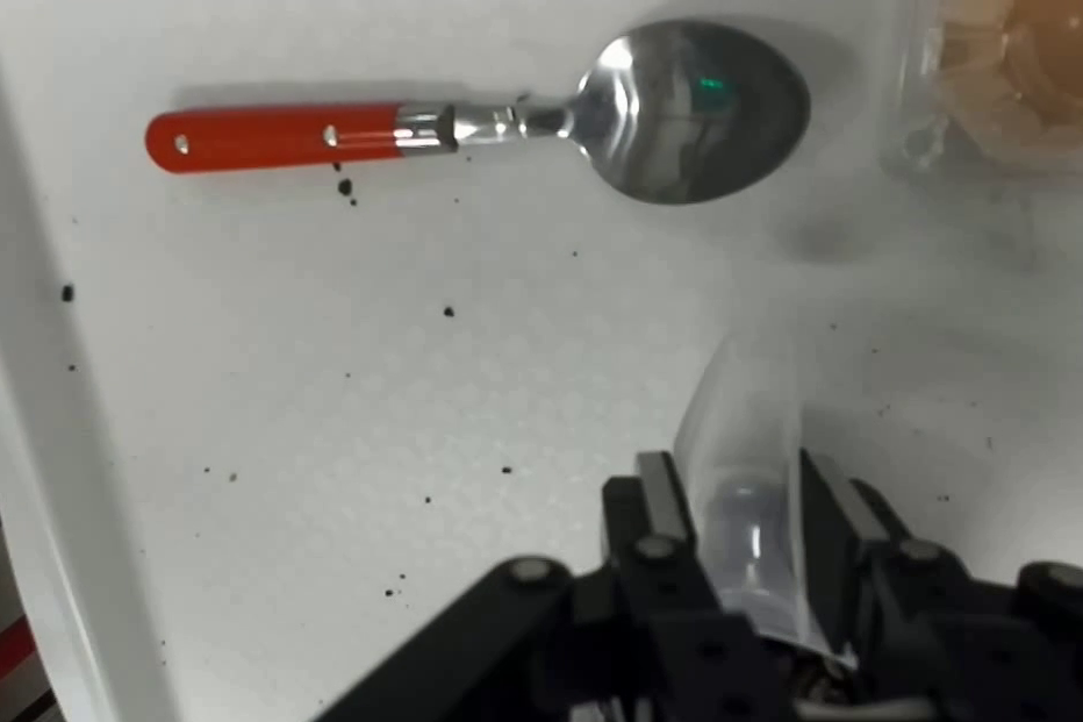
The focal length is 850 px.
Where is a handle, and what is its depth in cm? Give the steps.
Pixel: (298, 135)
Edge pixels: (282, 107), (285, 166)
Size in pixels = √((285 − 282)² + (166 − 107)²) = 59 px
Physical size ≈ 1.6 cm
Distance = focal length × physical size / size in pixels = 850 × 1.6 / 59 = 23.1 cm
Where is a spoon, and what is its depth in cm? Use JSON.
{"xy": [685, 114], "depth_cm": 18.9}
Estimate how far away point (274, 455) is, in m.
0.297
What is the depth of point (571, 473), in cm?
26.2
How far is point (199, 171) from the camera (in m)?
0.248
